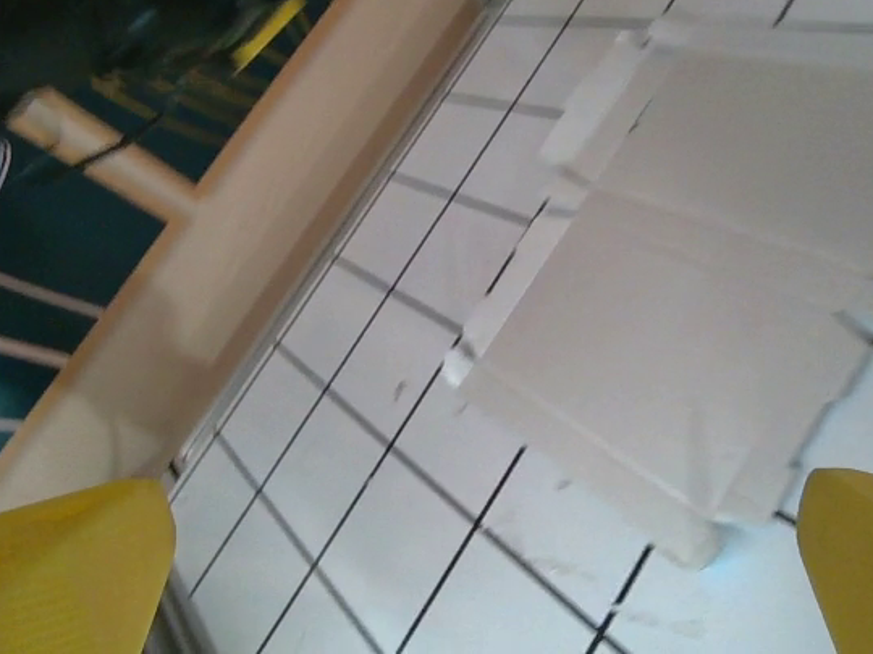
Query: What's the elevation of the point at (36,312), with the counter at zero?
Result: Its height is 0.161m.
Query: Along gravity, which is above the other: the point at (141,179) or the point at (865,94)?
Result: It's the point at (141,179).
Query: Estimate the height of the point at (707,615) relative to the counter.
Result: Its height is 0.000m.
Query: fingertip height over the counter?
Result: The tips are 0.271m up.
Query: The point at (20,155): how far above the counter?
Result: Its height is 0.244m.
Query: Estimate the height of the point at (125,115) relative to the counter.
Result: It's 0.199m up.
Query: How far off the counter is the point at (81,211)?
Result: It's 0.181m up.
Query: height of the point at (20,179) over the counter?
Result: It's 0.234m up.
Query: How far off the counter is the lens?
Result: The camera is at 0.352m.
